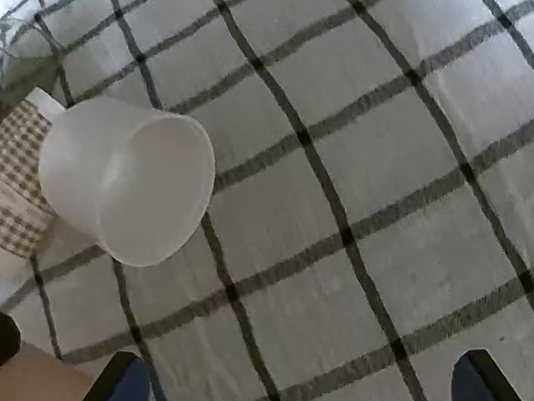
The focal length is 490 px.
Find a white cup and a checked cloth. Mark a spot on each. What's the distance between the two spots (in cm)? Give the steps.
White cup: at (124, 173), depth: about 18.2 cm
Checked cloth: at (477, 123), depth: about 20.1 cm
Offset across the image: about 15.0 cm
Depth offset = 20.1 - 18.2 = 1.9 cm
Total distance = sqrt(offset across the image^2 + depth offset^2) = sqrt(15.0^2 + 1.9^2) = 15.1 cm
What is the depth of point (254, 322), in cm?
21.2
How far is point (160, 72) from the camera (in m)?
0.263
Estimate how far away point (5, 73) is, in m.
0.312
